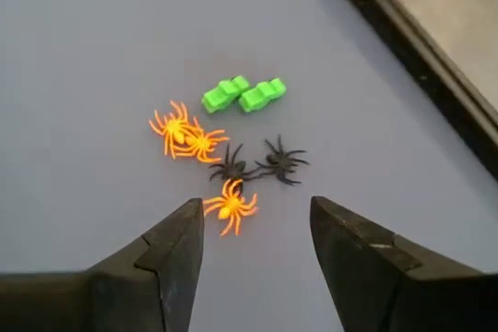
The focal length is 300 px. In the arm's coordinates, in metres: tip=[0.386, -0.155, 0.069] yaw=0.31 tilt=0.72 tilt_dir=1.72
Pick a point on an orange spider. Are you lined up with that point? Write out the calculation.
Orange spider: at (230, 205)
Where the gripper would land if lowered straight down: (226, 241)
Error right in the image ≈ 0.002 m
Error up in the image ≈ 0.022 m
Image right, in the arm's axes = (cos(yaw), sin(yaw)) = (cos(0.31), sin(0.31)) = (0.952, 0.305)
Image up, in the arm's axes = (-sin(yaw), cos(yaw)) = (-0.305, 0.952)
Move = error right * image right + error up * image up = 0.002 * (0.952, 0.305) + 0.022 * (-0.305, 0.952) = (-0.005, 0.022) m
New position = tip + move = (0.386, -0.155) + (-0.005, 0.022) = (0.381, -0.133) m
Length of the move = sqrt((-0.005)^2 + 0.022^2) = 0.023 m
Lined up (within 0.02 m)? 0.023 >= 0.02, so no
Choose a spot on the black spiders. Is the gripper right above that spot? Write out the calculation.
Black spiders: at (282, 163)
Where the gripper would land if lowered straight down: (226, 241)
Error right in the image ≈ 0.037 m
Error up in the image ≈ 0.051 m
Image right, in the arm's axes = (cos(yaw), sin(yaw)) = (cos(0.31), sin(0.31)) = (0.952, 0.305)
Image up, in the arm's axes = (-sin(yaw), cos(yaw)) = (-0.305, 0.952)
Move = error right * image right + error up * image up = 0.037 * (0.952, 0.305) + 0.051 * (-0.305, 0.952) = (0.020, 0.060) m
New position = tip + move = (0.386, -0.155) + (0.020, 0.060) = (0.406, -0.095) m
Length of the move = sqrt(0.020^2 + 0.060^2) = 0.063 m
Lined up (within 0.02 m)? 0.063 >= 0.02, so no
